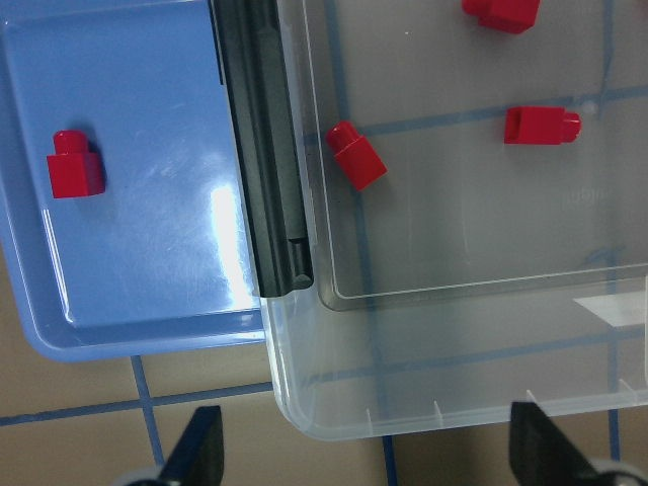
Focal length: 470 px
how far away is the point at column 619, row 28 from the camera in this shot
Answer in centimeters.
40.9 cm
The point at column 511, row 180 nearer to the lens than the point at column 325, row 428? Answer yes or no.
no
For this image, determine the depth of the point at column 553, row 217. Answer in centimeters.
44.5 cm
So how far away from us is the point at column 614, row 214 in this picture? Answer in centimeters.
44.4 cm
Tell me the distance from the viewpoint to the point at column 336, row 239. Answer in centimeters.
44.7 cm
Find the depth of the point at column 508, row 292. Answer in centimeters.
46.1 cm
